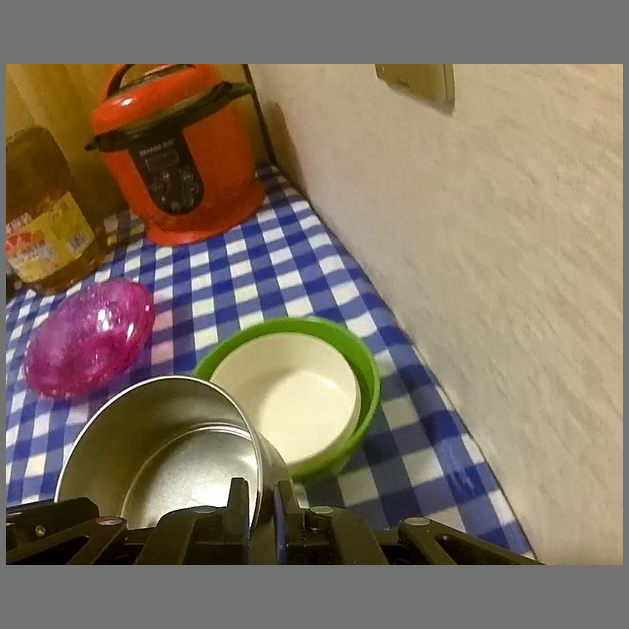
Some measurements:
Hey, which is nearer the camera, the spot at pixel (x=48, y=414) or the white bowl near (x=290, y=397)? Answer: white bowl near (x=290, y=397)
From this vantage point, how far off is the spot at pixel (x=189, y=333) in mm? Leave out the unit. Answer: 499
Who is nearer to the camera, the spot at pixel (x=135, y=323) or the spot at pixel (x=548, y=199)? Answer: spot at pixel (x=548, y=199)
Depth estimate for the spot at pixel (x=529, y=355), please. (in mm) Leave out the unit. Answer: 234
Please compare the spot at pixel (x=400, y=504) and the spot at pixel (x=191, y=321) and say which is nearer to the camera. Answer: spot at pixel (x=400, y=504)
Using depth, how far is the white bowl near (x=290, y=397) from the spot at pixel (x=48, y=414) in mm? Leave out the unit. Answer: 307
